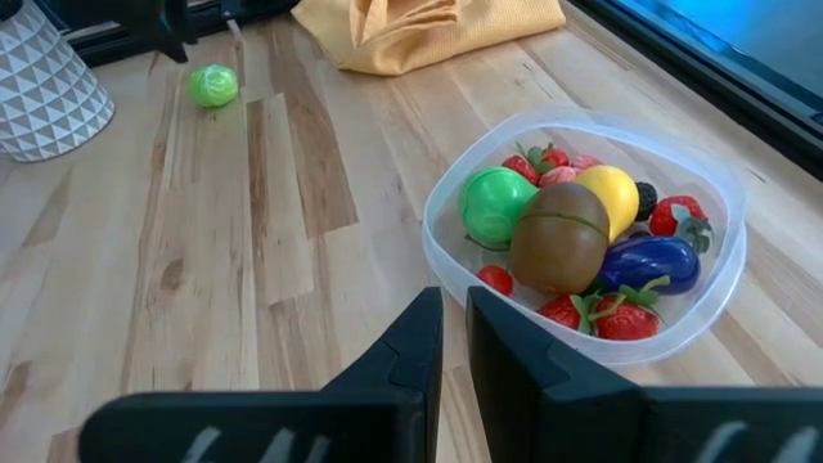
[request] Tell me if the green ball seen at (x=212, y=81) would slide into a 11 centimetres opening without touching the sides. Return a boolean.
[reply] True
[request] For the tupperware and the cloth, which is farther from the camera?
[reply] The cloth.
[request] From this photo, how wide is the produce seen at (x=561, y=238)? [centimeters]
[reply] 4.8 centimetres.
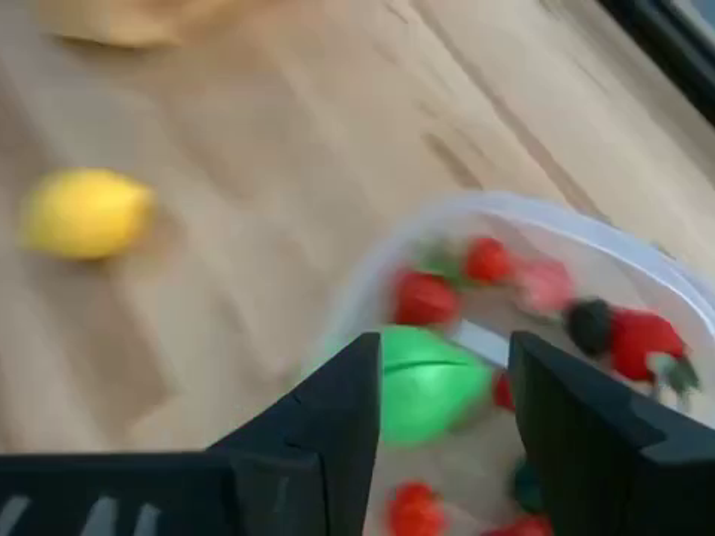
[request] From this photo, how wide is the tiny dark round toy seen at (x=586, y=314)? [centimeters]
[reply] 2.0 centimetres.
